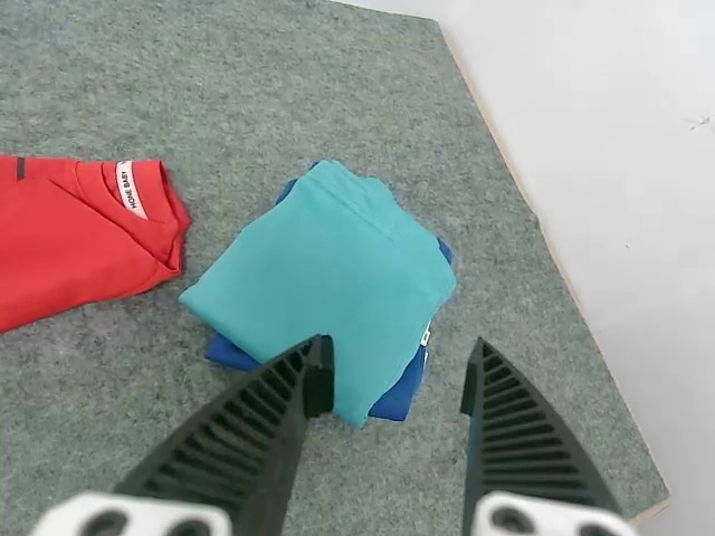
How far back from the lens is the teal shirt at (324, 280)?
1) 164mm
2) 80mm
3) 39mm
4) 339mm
4
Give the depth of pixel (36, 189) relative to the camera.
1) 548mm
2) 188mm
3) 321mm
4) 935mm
3
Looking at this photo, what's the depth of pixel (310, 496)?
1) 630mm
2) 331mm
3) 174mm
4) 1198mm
2
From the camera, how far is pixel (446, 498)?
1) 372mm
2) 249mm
1
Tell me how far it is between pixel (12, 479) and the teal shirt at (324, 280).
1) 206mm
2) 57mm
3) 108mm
1
